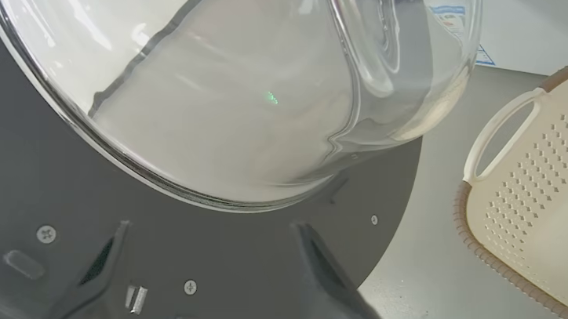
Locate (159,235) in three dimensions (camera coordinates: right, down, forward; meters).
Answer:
(-0.061, 0.038, 0.182)

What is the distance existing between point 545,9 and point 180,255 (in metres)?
0.51

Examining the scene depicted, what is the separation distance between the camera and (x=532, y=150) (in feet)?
1.37

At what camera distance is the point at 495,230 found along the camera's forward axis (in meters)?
0.41

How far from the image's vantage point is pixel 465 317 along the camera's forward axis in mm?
547

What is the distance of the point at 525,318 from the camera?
50.5cm

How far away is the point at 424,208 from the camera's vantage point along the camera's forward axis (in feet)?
2.22

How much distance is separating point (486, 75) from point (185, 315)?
2.310ft

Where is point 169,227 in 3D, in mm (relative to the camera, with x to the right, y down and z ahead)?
(-57, 34, 184)

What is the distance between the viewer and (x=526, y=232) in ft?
1.37

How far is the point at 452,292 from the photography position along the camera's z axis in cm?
57.5

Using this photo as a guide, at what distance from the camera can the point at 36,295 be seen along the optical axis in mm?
140

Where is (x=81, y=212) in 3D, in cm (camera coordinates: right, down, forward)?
(-9.1, 2.3, 15.9)

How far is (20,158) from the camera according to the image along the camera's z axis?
0.14 metres

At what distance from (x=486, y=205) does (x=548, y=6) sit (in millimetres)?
245
